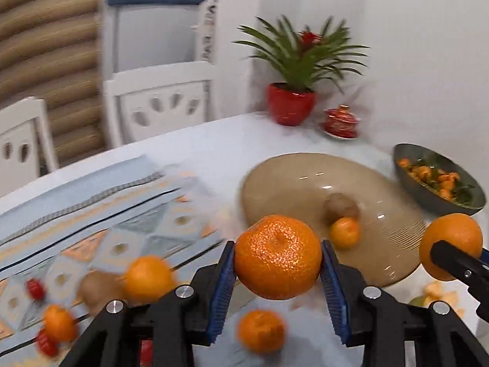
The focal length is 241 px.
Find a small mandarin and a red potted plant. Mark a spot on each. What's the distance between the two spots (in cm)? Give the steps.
Small mandarin: at (345, 232), depth ≈ 32.5 cm
Red potted plant: at (290, 108), depth ≈ 66.5 cm
Offset in the image plane ≈ 29.8 cm
Depth offset = 66.5 − 32.5 = 34.0 cm
Total distance = √(offset in the image plane² + depth offset²) = √(29.8² + 34.0²) = 45.2 cm
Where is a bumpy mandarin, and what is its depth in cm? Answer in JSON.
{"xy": [278, 250], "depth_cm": 10.4}
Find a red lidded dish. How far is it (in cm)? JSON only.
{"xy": [341, 121], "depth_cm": 63.4}
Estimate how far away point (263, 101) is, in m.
0.79
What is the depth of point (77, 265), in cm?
21.8
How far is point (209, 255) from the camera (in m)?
0.28
